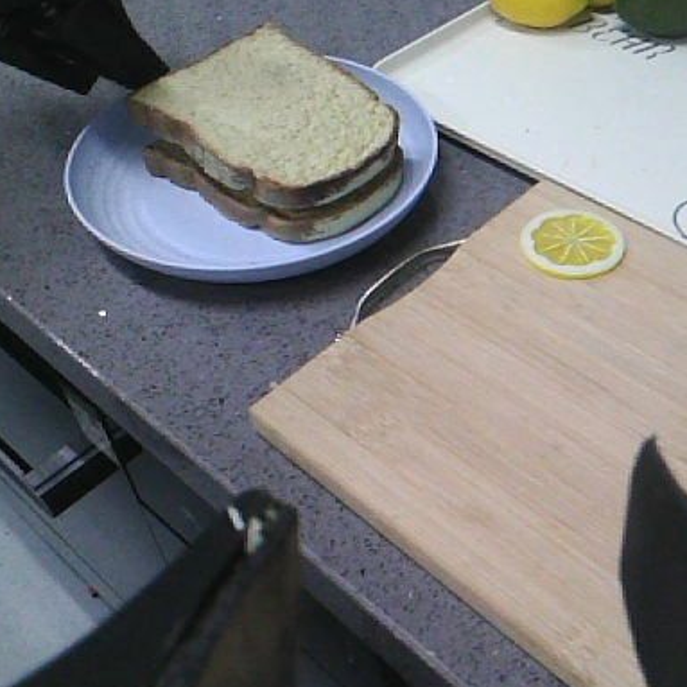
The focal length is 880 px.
Measured from the gripper's fingertips, which is farther: the lemon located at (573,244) or the cutting board located at (481,417)?
lemon

In the frame, is the cutting board located at (481,417) to the right or to the left of the bread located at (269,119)?
right

With respect to the image's vertical axis, is the bread displaced down or up from the cutting board located at (481,417)?
up

